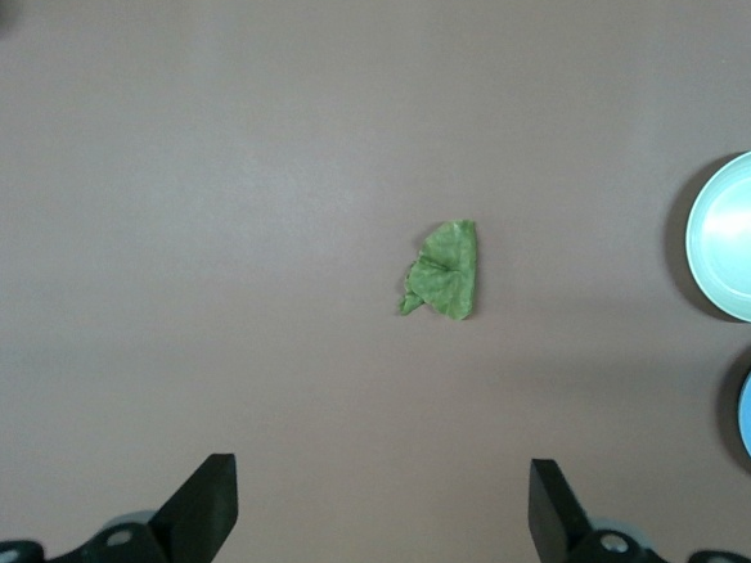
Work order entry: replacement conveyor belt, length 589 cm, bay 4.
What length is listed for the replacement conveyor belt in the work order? The listed length is 589 cm.
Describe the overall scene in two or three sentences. A crumpled green leaf lies near the middle of a plain greyish-brown surface. Two round-edged items, one pale turquoise and one blue, are partly visible at the right edge. The black fingers of a gripper reach in from the bottom corners.
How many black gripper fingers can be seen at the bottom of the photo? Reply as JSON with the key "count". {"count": 2}
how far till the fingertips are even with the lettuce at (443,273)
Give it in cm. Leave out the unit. 41.4
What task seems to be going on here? The gripper seems to be getting ready to pick up the green leaf.
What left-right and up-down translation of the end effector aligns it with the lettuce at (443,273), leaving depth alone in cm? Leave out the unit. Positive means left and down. [-4.1, -5.1]
